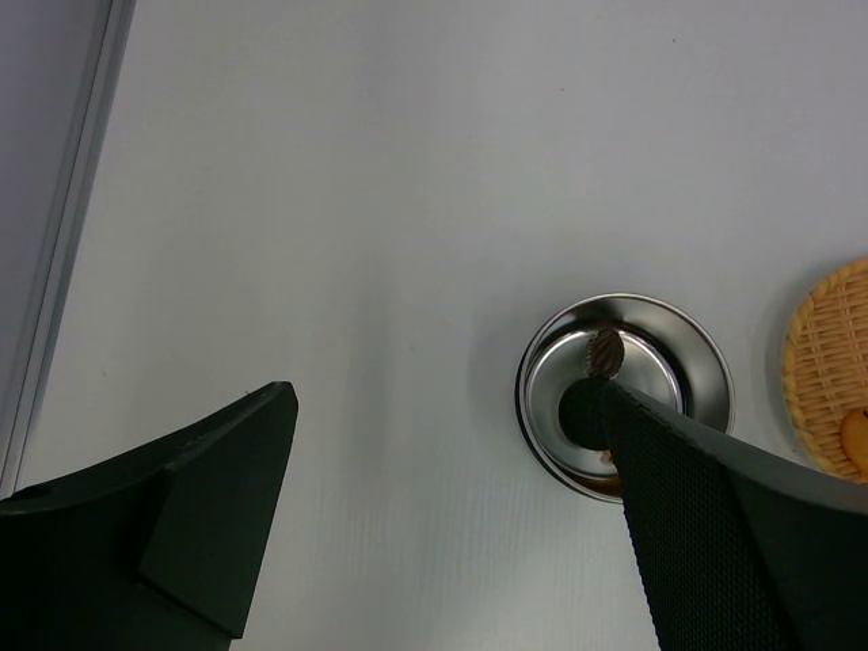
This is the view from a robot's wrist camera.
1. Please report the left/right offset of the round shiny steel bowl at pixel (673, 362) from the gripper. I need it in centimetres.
It's 14.8 centimeters right.
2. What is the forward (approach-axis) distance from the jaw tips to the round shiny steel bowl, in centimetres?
Roughly 12.2 centimeters.
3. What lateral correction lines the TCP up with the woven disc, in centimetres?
24.6 centimeters right, roughly.
